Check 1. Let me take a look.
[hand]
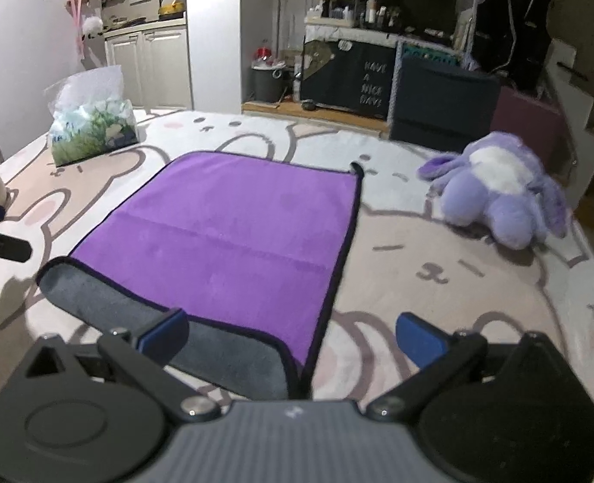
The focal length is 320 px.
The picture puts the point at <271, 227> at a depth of 36 cm.
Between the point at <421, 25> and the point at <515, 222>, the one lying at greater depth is the point at <421, 25>.
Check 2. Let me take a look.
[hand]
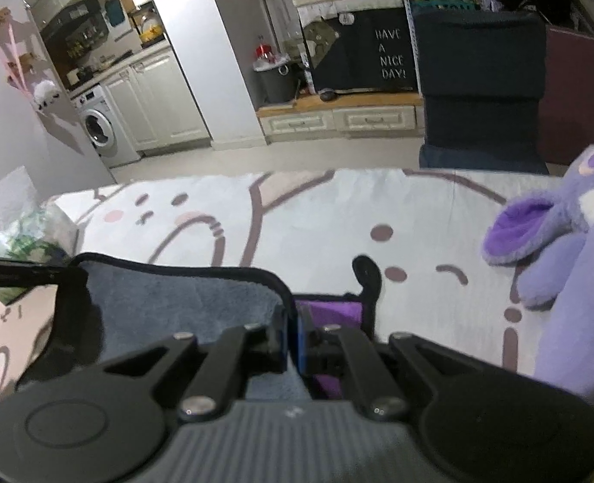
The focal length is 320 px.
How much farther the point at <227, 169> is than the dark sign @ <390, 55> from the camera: 53 cm.
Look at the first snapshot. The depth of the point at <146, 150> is 51 cm.
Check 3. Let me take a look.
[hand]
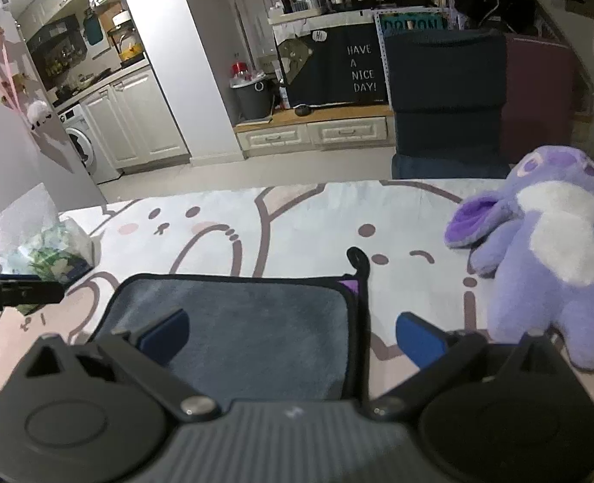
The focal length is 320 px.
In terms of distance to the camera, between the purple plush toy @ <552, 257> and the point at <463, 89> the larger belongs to the point at <463, 89>.
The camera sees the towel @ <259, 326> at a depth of 29 cm.
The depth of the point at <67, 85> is 237 cm.
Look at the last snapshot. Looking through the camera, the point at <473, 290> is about 26 cm away.
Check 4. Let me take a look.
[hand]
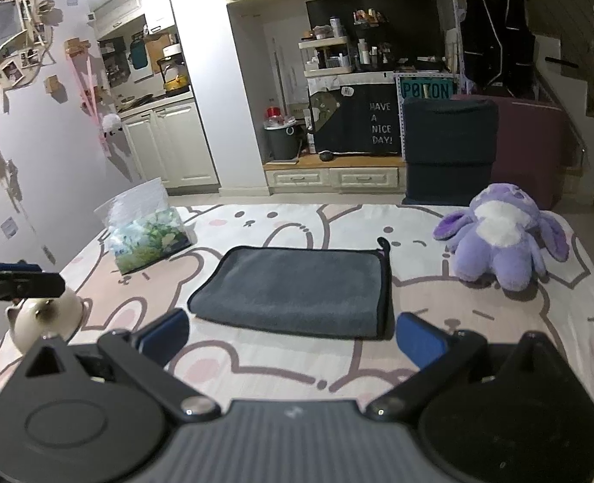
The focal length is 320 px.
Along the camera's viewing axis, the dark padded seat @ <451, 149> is 110 cm out.
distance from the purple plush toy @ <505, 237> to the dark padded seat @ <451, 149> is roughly 82 cm
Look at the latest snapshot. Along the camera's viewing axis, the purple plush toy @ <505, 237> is 42 cm out.
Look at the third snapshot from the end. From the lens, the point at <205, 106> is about 204 cm away.
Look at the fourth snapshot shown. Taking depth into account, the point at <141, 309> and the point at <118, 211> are 22 cm apart.
